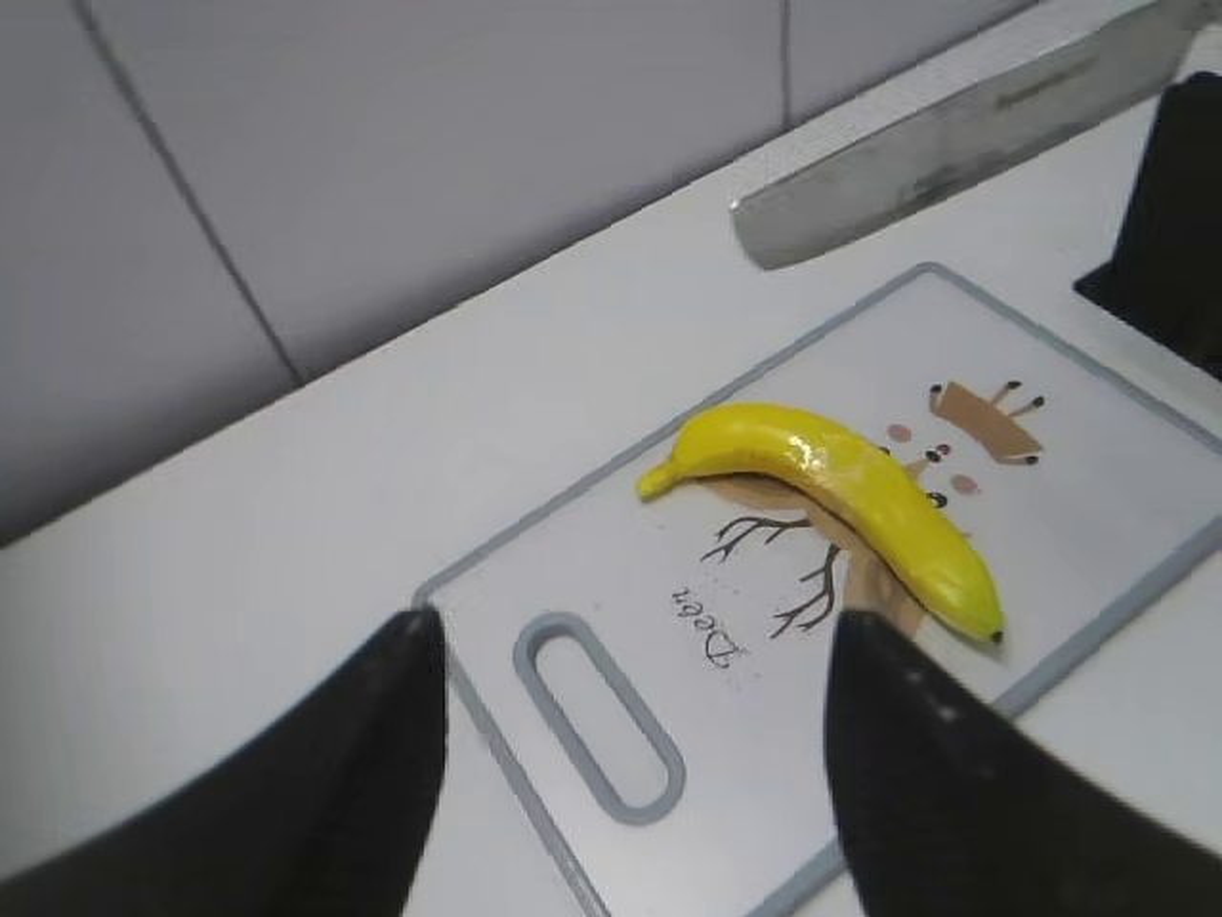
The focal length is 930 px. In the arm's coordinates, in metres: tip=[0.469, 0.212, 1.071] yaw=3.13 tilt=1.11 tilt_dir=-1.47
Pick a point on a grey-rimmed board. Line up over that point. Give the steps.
Grey-rimmed board: at (1093, 530)
Going straight down, the gripper lands: below the image
Gap right in the image ≈ 0.166 m
Gap up in the image ≈ 0.212 m
Image right, in the arm's axes = (cos(yaw), sin(yaw)) = (cos(3.13), sin(3.13)) = (-1.000, 0.012)
Image up, in the arm's axes = (-sin(yaw), cos(yaw)) = (-0.012, -1.000)
Move = gap right · image right + gap up · image up = 0.166 · (-1.000, 0.012) + 0.212 · (-0.012, -1.000) = (-0.169, -0.210) m
Goal = tip + move = (0.469, 0.212) + (-0.169, -0.210) = (0.300, 0.002) m
Length of the move = √((-0.169)² + (-0.210)²) = 0.270 m
Already lined up (within 0.02 m)? 0.270 ≥ 0.02, so no
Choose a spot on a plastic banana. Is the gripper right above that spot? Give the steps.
Plastic banana: at (799, 447)
Going straight down, the gripper lands: below the image
Gap right in the image ≈ 0.036 m
Gap up in the image ≈ 0.253 m
Image right, in the arm's axes = (cos(yaw), sin(yaw)) = (cos(3.13), sin(3.13)) = (-1.000, 0.012)
Image up, in the arm's axes = (-sin(yaw), cos(yaw)) = (-0.012, -1.000)
Move = gap right · image right + gap up · image up = 0.036 · (-1.000, 0.012) + 0.253 · (-0.012, -1.000) = (-0.039, -0.253) m
Goal = tip + move = (0.469, 0.212) + (-0.039, -0.253) = (0.430, -0.041) m
Length of the move = √((-0.039)² + (-0.253)²) = 0.256 m
Lined up (within 0.02 m)? 0.256 ≥ 0.02, so no
